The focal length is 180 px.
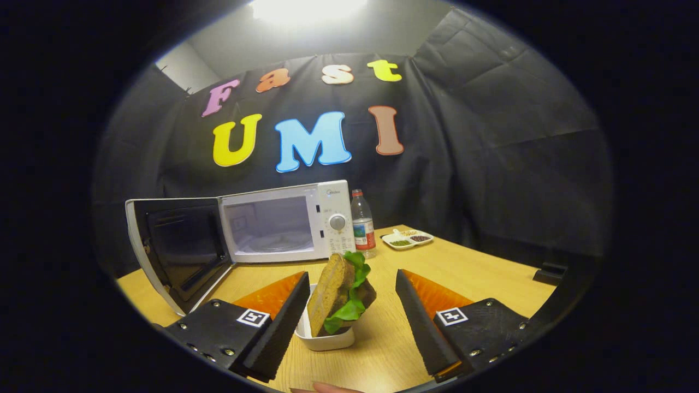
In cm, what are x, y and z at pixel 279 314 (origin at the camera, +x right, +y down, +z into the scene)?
(-4.1, 7.0, 7.3)

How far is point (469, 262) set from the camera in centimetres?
33.3

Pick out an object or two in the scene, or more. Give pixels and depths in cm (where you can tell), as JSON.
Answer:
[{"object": "water bottle", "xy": [363, 223]}, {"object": "table", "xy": [492, 284], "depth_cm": 22.3}, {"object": "microwave", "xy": [283, 223], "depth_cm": 49.5}, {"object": "sandwich", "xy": [341, 292]}, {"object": "small white dish", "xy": [327, 339]}]

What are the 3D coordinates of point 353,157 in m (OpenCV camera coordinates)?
(-0.003, -0.236, 0.771)

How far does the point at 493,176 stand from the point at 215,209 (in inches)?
37.65

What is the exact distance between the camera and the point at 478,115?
1.755 ft

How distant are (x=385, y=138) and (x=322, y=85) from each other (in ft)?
1.665

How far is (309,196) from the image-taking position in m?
0.460

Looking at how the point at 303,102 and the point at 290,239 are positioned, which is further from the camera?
the point at 303,102

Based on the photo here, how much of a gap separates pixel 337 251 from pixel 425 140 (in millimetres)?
742

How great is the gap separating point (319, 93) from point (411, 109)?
0.501 meters

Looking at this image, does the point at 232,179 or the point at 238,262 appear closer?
the point at 238,262

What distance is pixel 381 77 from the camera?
2.598ft

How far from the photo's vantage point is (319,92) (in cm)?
75.9

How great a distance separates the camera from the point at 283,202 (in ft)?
1.551

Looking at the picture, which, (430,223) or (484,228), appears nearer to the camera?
(484,228)

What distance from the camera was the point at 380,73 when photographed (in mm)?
793

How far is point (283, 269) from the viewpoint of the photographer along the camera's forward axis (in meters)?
0.433
